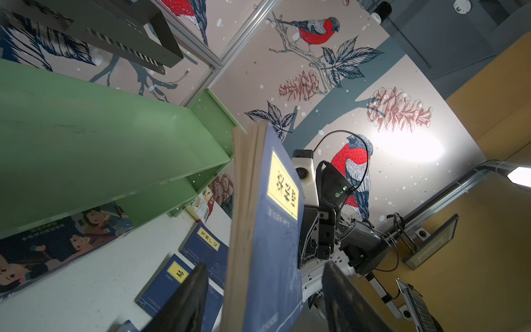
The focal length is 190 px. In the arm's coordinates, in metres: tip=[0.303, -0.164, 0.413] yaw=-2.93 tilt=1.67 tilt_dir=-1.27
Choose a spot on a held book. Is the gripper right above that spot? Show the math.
Held book: at (269, 244)
Spot straight below the gripper: (260, 272)
Error right in the image ≈ 0.003 m
Error up in the image ≈ 0.017 m
Image right, in the arm's axes = (cos(yaw), sin(yaw)) = (cos(-2.93), sin(-2.93)) = (-0.978, -0.210)
Image up, in the arm's axes = (-sin(yaw), cos(yaw)) = (0.210, -0.978)
Move = error right · image right + error up · image up = 0.003 · (-0.978, -0.210) + 0.017 · (0.210, -0.978) = (0.001, -0.017) m
New position = tip + move = (0.303, -0.164) + (0.001, -0.017) = (0.304, -0.181) m
Distance to move = √(0.001² + (-0.017)²) = 0.017 m
Lined up (within 0.02 m)? 0.017 < 0.02, so yes
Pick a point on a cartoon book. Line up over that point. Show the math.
Cartoon book: at (57, 244)
Spot straight below the gripper: (260, 272)
Error right in the image ≈ -0.126 m
Error up in the image ≈ 0.124 m
Image right, in the arm's axes = (cos(yaw), sin(yaw)) = (cos(-2.93), sin(-2.93)) = (-0.978, -0.210)
Image up, in the arm's axes = (-sin(yaw), cos(yaw)) = (0.210, -0.978)
Move = error right · image right + error up · image up = -0.126 · (-0.978, -0.210) + 0.124 · (0.210, -0.978) = (0.149, -0.095) m
New position = tip + move = (0.303, -0.164) + (0.149, -0.095) = (0.452, -0.259) m
Distance to move = √(0.149² + (-0.095)²) = 0.177 m
Lined up already (within 0.02 m)? 0.177 ≥ 0.02, so no
